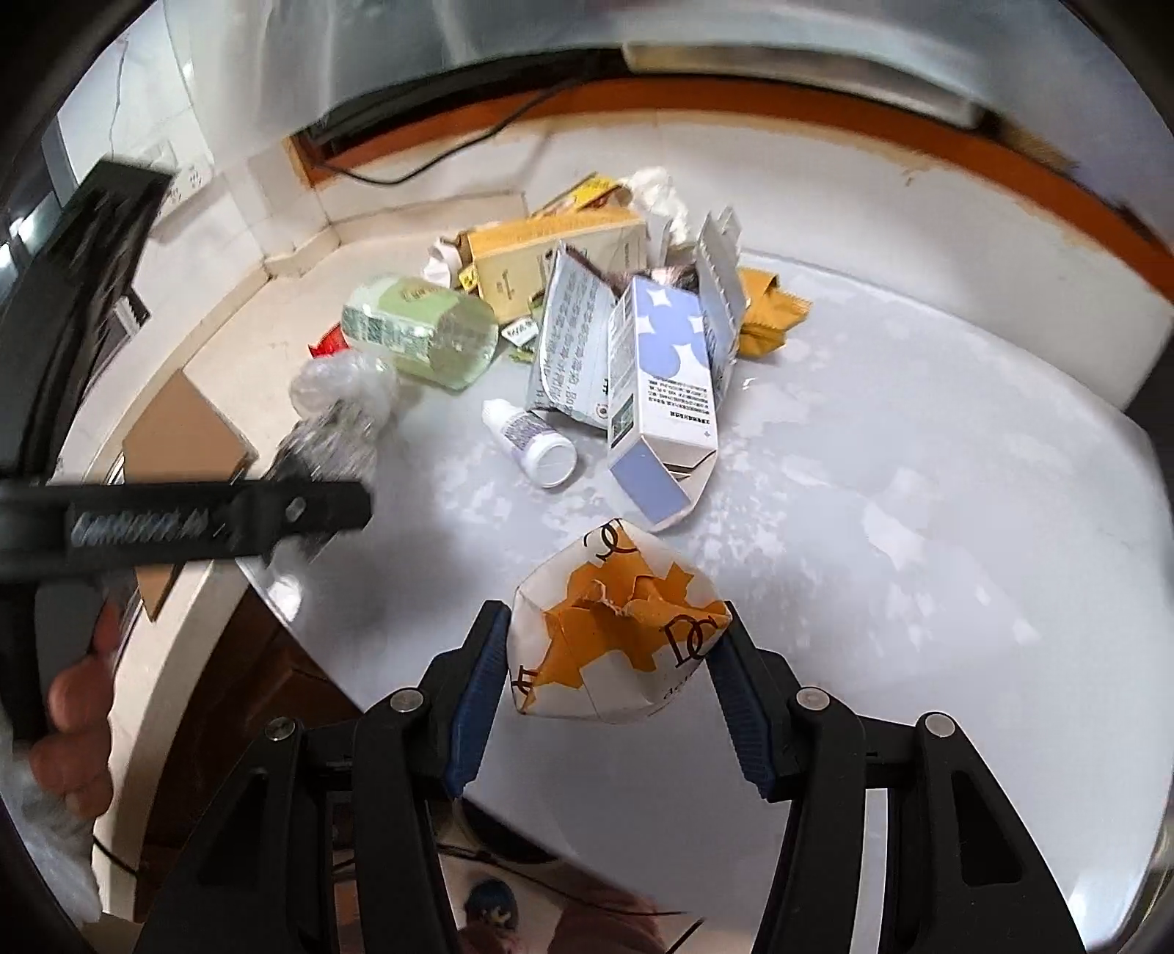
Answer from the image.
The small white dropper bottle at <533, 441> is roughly 23 mm across.
